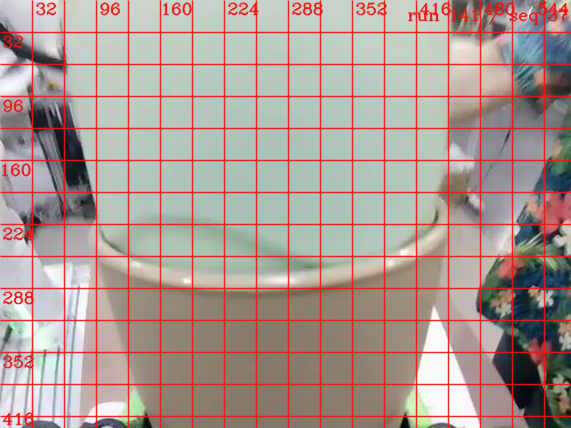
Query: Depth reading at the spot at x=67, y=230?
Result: 213.2 centimeters
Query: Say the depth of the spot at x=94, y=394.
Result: 52.3 centimeters
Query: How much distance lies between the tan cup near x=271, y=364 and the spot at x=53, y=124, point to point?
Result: 237.2 centimeters
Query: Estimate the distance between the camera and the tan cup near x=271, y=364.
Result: 6.6 centimeters
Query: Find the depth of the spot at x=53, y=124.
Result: 202.7 centimeters
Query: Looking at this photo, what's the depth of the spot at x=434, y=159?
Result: 7.0 centimeters
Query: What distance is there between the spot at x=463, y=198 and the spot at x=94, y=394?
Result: 233.7 centimeters
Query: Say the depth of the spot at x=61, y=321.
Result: 78.6 centimeters
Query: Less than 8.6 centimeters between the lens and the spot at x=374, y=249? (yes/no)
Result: Yes
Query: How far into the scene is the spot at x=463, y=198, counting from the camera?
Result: 241.4 centimeters
